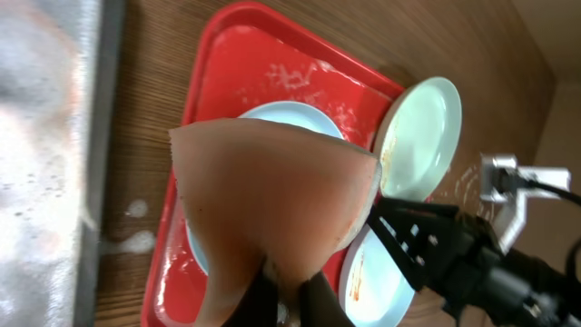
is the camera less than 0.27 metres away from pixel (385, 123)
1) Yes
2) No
2)

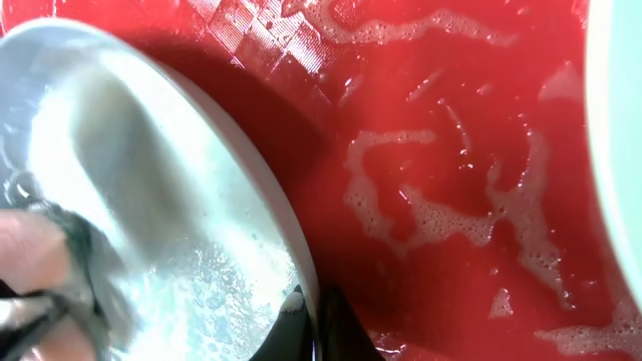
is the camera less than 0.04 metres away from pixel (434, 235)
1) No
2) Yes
1)

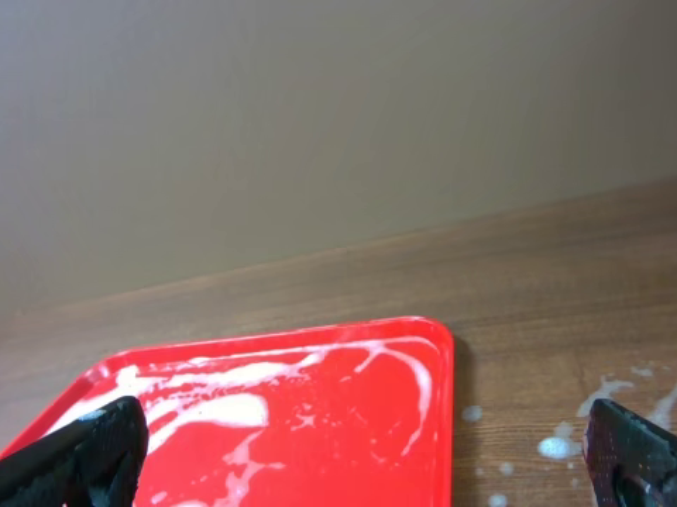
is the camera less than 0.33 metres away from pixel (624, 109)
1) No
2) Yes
1)

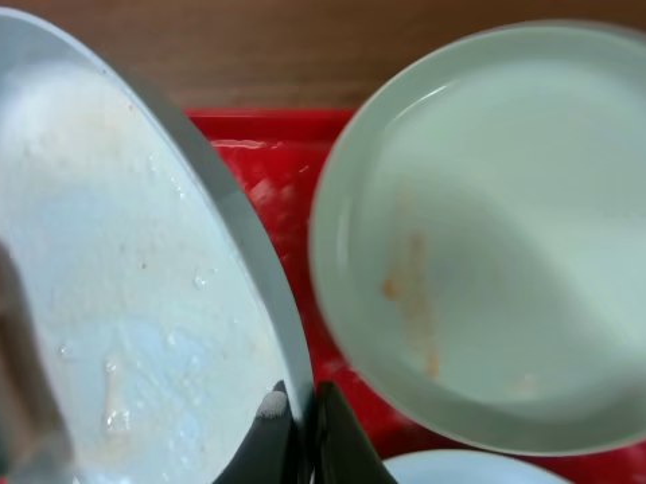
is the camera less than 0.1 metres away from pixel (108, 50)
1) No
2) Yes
1)

